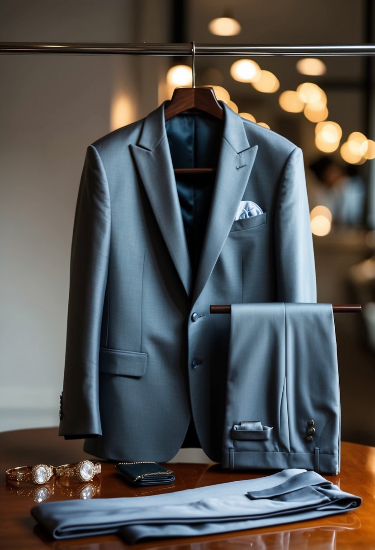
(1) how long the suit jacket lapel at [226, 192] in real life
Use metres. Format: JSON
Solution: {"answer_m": 0.40}
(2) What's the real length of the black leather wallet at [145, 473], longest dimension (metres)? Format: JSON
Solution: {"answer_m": 0.11}
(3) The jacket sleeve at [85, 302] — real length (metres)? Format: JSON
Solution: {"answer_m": 0.59}
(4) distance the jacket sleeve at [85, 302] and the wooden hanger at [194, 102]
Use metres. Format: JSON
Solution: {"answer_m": 0.50}
